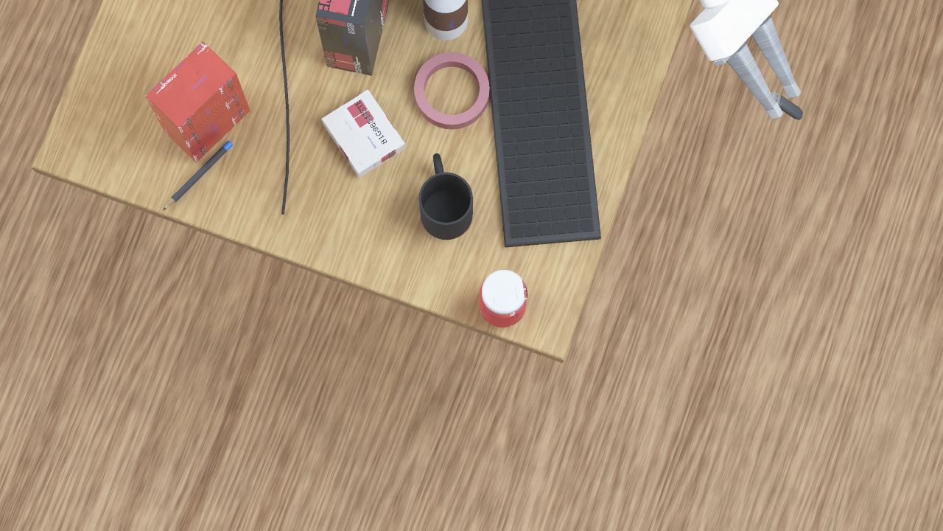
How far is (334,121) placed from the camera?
2.74 meters

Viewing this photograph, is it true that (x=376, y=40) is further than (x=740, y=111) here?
No

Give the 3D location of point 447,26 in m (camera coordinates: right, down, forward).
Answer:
(-0.032, -0.323, 2.734)

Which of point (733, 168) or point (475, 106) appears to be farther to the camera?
point (733, 168)

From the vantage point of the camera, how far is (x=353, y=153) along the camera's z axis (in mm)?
2733

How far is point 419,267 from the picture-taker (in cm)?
272.8

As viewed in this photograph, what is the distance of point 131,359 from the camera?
3.43m

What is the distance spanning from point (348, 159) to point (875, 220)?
1.14m

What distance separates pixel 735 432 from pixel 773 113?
1.13 metres

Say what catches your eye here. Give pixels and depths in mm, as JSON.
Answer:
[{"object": "keyboard", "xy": [541, 122], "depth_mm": 2755}]

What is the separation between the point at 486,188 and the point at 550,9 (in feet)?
0.87

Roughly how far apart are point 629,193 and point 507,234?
2.628 feet

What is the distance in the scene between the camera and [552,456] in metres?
3.39

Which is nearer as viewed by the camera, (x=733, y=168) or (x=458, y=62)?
(x=458, y=62)

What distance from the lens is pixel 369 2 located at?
2.58 metres

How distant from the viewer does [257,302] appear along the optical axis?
3447mm

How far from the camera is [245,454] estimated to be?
3393mm

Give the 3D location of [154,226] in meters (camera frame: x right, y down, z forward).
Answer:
(-0.544, -0.066, 3.474)
